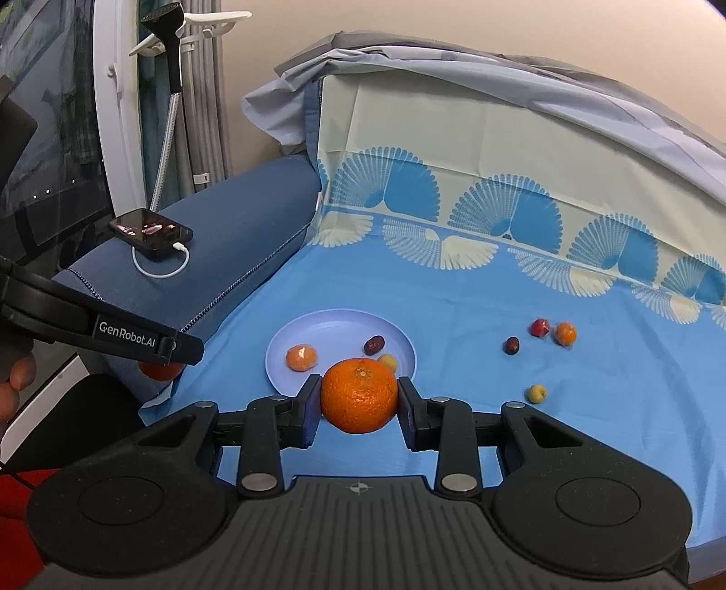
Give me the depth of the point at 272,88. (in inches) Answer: The depth is 27.5 in.
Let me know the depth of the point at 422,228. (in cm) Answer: The camera is 77.1 cm from the point at 422,228.
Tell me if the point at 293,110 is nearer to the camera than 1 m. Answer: yes
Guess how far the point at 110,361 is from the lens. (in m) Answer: 0.312 m from the camera.
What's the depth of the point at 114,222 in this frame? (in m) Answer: Estimated at 0.416 m.
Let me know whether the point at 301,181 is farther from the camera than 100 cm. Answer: no
